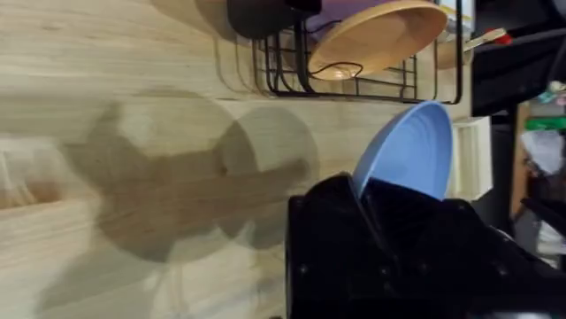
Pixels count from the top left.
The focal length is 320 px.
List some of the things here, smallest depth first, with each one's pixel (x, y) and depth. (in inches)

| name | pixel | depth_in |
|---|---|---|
| white plastic bag | [31, 170] | 10.4 |
| orange plate | [379, 37] | 16.9 |
| black wire dish rack | [282, 58] | 17.0 |
| white plastic bag | [544, 148] | 69.9 |

